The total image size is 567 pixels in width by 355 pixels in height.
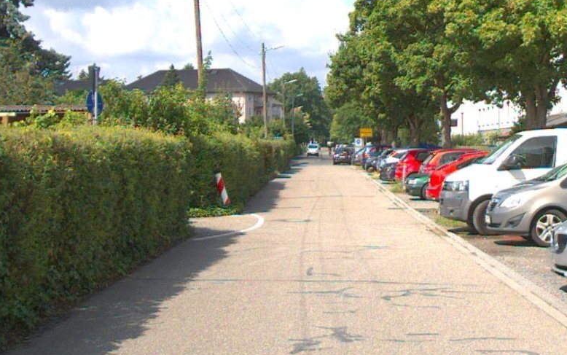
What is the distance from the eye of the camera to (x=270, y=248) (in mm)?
18719

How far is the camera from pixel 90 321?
1068 cm

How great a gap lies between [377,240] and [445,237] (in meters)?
1.50

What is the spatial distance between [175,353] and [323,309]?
2.75 metres

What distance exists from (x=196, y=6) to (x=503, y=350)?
26.9 metres

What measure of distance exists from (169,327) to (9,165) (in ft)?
7.01

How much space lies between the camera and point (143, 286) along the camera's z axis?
13.5 metres

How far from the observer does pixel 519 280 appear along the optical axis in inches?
556

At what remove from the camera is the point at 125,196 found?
1475 centimetres

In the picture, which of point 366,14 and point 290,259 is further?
point 366,14

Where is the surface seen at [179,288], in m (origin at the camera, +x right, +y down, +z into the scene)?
(-1.15, 1.18, 13.28)

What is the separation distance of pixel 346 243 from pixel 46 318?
386 inches

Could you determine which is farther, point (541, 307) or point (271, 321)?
point (541, 307)

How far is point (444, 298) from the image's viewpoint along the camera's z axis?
40.4 feet

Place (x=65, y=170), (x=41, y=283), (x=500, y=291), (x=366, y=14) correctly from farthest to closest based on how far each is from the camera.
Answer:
(x=366, y=14) > (x=500, y=291) > (x=65, y=170) > (x=41, y=283)

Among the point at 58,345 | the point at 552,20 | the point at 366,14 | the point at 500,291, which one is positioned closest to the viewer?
the point at 58,345

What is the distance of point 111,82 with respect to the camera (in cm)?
2709

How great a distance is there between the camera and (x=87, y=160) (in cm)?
1208

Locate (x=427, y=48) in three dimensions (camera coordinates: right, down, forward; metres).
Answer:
(4.88, -4.16, 39.67)

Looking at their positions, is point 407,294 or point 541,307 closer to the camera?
point 541,307

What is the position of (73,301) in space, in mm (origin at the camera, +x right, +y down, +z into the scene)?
(-2054, 1157, 11772)

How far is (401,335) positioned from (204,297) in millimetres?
3105

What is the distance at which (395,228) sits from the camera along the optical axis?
2316 centimetres
